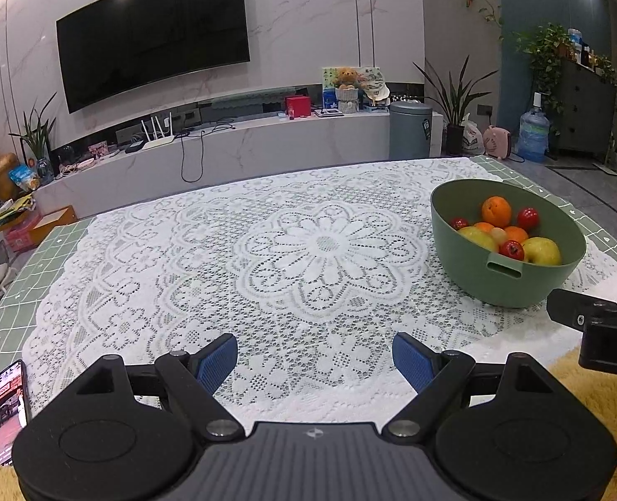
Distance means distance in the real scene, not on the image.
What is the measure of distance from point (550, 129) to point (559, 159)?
1.043ft

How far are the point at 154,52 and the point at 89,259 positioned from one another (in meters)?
1.607

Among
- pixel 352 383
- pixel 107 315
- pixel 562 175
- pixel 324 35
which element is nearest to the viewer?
pixel 352 383

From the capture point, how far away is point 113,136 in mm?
1680

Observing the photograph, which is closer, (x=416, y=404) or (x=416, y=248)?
(x=416, y=404)

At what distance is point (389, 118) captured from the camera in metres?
1.655

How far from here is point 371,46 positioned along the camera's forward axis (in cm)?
168.4

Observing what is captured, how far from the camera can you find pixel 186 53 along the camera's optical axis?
1434 mm

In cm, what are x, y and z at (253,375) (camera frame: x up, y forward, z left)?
(-10.8, 25.0, 4.8)

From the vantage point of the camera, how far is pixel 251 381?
0.245 metres

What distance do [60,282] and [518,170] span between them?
2.416 meters

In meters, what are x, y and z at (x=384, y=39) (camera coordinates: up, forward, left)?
(1.409, 1.664, -0.492)

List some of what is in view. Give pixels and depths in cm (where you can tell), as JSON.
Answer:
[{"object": "tabletop", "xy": [155, 278], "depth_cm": 37.1}, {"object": "lace cloth", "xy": [321, 253]}]

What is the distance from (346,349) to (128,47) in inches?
78.67

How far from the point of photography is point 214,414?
6.4 centimetres

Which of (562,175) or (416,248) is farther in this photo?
(562,175)

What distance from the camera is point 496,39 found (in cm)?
168.0

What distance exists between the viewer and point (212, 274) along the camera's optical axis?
372 millimetres
